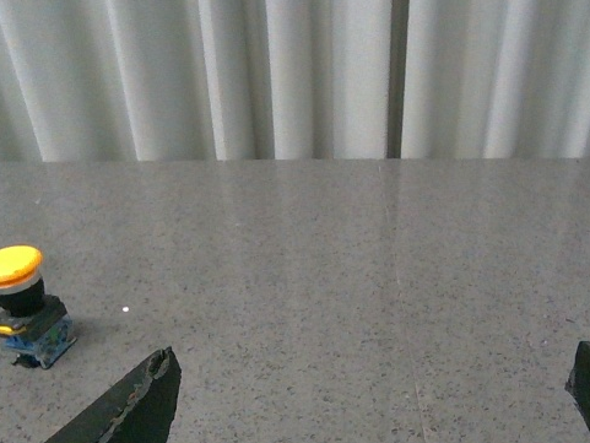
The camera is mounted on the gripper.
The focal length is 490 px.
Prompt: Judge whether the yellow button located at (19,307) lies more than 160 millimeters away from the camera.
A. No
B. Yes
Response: B

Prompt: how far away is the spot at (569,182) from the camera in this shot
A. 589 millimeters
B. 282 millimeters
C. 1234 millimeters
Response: A

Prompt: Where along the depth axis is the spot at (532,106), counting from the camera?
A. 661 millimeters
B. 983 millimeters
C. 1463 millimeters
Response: A

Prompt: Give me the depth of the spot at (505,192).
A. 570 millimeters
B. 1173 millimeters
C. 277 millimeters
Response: A

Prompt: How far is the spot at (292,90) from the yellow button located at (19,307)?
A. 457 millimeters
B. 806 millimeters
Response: A

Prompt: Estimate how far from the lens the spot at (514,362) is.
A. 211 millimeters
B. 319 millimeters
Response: B

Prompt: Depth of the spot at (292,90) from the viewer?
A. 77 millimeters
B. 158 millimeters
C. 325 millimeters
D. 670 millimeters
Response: D

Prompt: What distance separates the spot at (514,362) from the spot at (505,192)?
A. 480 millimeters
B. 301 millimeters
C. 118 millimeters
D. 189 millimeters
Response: B

